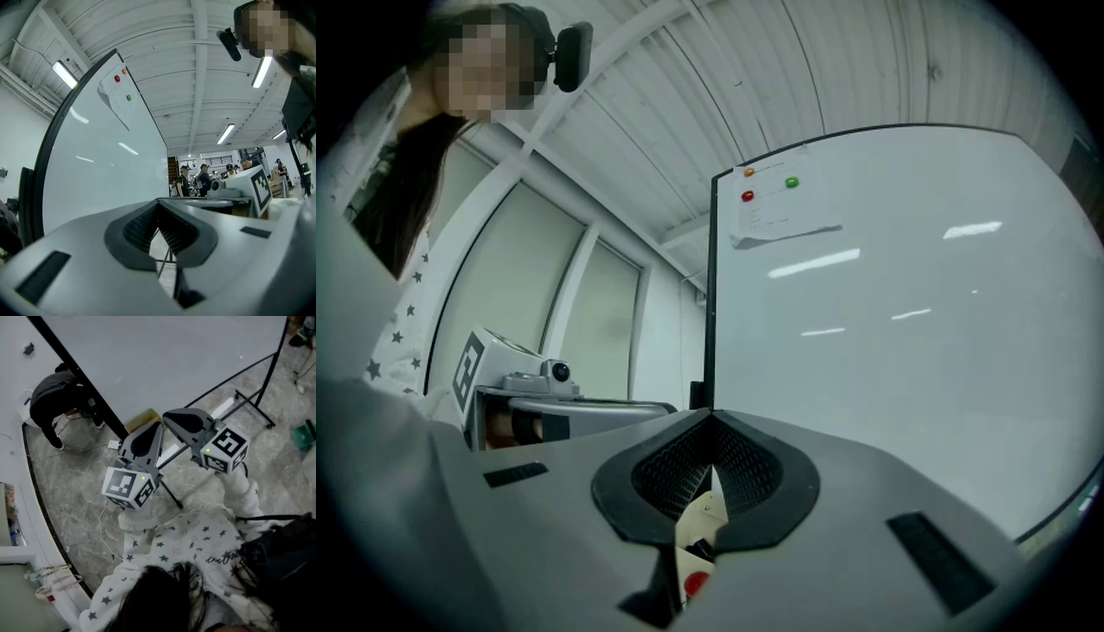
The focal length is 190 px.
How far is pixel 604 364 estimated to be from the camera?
3.883 feet

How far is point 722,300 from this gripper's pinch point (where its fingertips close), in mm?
150

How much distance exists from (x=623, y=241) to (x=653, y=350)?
0.89 meters

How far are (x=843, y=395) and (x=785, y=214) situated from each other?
216mm

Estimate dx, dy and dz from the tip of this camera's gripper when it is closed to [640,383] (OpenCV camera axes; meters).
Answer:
(-0.534, 0.481, 1.221)

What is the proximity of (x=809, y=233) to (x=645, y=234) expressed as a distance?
139.1 cm

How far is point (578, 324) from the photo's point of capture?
1063mm

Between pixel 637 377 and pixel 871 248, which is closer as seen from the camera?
pixel 871 248

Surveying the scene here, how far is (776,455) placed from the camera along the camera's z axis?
0.05m

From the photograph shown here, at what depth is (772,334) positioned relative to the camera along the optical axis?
0.20 meters

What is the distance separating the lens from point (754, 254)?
22.7 centimetres

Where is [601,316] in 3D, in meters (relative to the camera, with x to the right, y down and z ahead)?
(-0.777, 0.014, 1.219)

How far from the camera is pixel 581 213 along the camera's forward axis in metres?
1.01

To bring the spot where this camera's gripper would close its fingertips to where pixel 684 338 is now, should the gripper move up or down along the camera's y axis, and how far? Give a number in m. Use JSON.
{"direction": "down", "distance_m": 0.193}

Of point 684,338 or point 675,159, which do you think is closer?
point 675,159

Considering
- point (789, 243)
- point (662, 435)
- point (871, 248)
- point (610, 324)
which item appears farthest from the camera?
point (610, 324)

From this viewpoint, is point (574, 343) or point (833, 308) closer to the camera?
point (833, 308)

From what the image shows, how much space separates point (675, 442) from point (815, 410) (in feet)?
0.50

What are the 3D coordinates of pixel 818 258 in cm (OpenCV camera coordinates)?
(11.8, -6.0, 18.3)

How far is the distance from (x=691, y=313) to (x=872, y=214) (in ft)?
5.92

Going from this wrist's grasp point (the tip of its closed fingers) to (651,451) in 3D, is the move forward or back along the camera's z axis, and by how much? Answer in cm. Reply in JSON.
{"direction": "back", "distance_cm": 4.9}

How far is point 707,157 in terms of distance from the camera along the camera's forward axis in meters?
0.91

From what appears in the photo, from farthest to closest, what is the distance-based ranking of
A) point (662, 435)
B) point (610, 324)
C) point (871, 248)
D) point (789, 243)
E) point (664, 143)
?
point (610, 324)
point (664, 143)
point (789, 243)
point (871, 248)
point (662, 435)

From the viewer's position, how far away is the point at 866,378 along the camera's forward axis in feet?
0.45

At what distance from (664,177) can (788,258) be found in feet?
3.92

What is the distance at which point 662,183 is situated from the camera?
3.409 feet

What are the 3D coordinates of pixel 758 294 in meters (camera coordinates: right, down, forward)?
(0.056, -0.022, 0.214)
